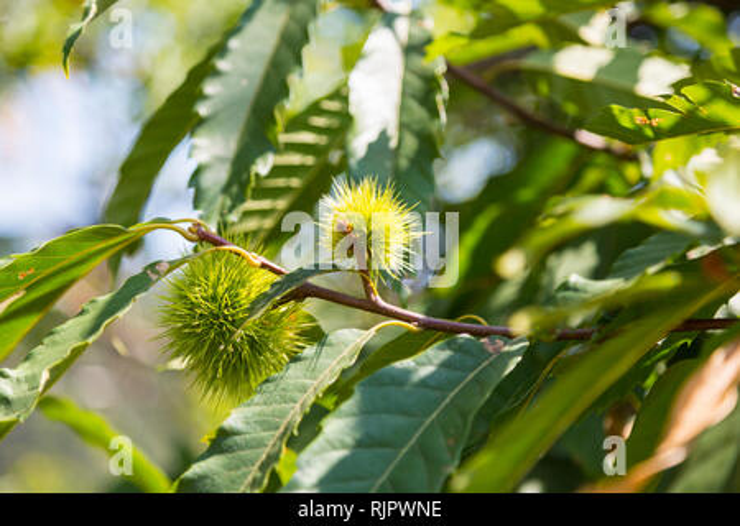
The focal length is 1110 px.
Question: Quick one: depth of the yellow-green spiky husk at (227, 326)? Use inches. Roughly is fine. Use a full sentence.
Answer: The range from the camera to the yellow-green spiky husk at (227, 326) is 16 inches.

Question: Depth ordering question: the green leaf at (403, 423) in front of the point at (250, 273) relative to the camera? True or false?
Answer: True

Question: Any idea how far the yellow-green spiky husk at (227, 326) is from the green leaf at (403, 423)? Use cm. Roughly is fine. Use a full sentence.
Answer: The estimated distance from the green leaf at (403, 423) to the yellow-green spiky husk at (227, 326) is 10 centimeters.

